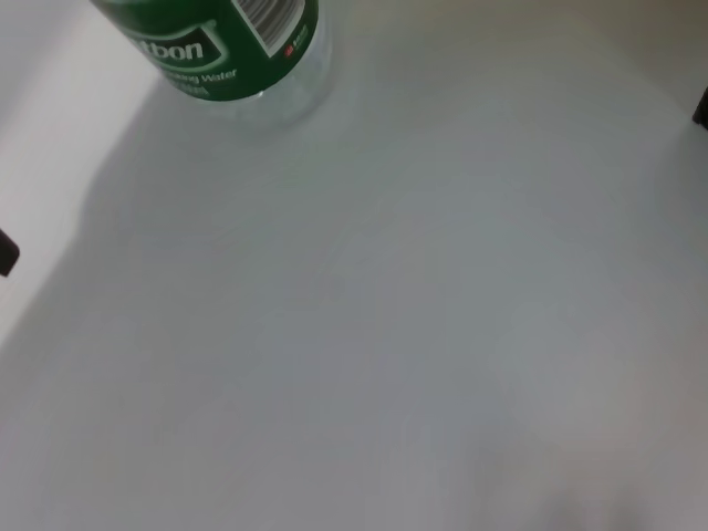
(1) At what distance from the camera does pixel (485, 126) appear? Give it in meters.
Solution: 0.226 meters
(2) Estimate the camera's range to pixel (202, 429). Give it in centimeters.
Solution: 22.2 centimeters
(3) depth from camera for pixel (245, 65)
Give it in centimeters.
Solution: 20.0 centimeters
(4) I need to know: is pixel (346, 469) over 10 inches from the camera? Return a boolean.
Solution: false
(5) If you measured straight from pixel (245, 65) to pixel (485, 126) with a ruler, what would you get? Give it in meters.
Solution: 0.081 meters
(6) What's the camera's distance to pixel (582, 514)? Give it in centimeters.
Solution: 19.1 centimeters
